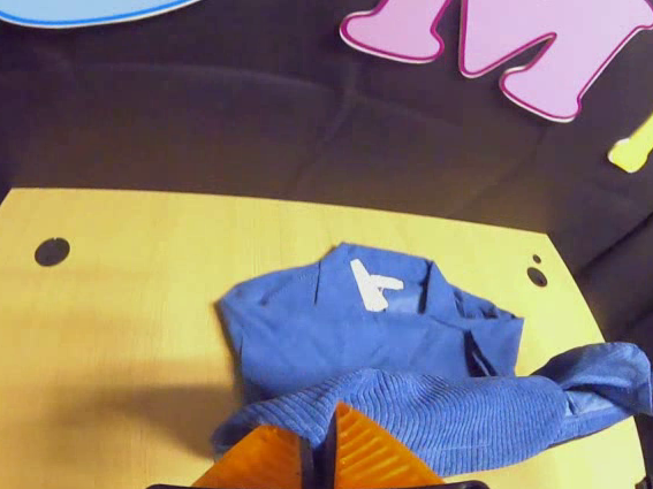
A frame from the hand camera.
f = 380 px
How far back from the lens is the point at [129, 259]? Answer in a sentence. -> Seen from the camera, the point at [129, 259] lies at a depth of 0.430 m.
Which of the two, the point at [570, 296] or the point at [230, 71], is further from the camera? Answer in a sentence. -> Looking at the point at [570, 296] and the point at [230, 71], the one further back is the point at [570, 296].
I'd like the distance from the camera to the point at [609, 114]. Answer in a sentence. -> The distance between the lens and the point at [609, 114] is 0.433 m.
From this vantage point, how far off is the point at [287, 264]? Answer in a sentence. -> The estimated depth of the point at [287, 264] from the camera is 0.500 m.
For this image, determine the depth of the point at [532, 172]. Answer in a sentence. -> The point at [532, 172] sits 0.565 m from the camera.
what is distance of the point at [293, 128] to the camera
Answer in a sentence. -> From the viewpoint of this photo, the point at [293, 128] is 0.468 m away.
